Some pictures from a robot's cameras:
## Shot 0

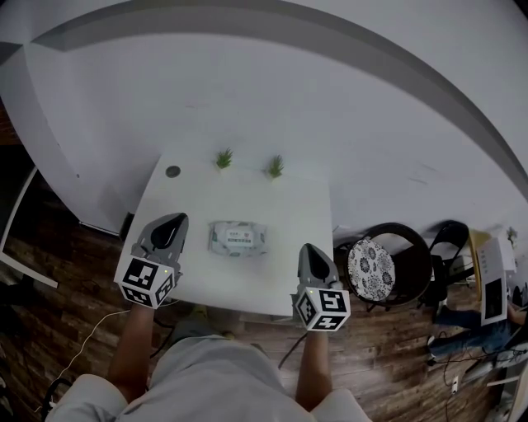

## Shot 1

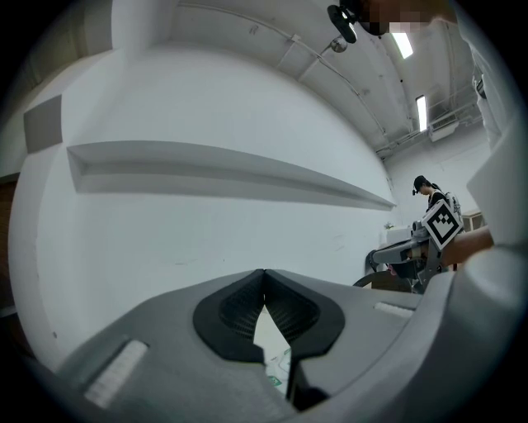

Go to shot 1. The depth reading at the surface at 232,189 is 62.0cm.
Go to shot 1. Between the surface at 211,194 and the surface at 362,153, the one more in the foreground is the surface at 211,194.
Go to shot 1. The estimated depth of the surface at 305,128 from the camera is 84.3cm.
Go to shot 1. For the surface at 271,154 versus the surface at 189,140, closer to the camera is the surface at 189,140.
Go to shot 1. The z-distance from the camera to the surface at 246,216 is 61.9cm.
